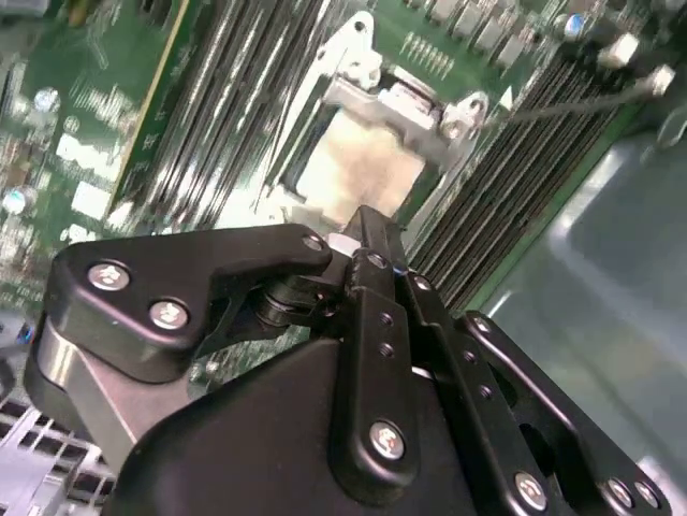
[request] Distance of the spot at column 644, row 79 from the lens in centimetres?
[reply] 16.8 centimetres
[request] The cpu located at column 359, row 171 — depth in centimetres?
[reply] 18.2 centimetres
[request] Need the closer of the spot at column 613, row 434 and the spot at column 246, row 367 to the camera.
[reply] The spot at column 613, row 434
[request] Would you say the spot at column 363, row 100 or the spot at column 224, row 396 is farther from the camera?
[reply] The spot at column 363, row 100
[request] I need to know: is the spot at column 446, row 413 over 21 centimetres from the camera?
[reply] No
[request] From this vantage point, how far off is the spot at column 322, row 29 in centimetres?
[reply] 16.4 centimetres
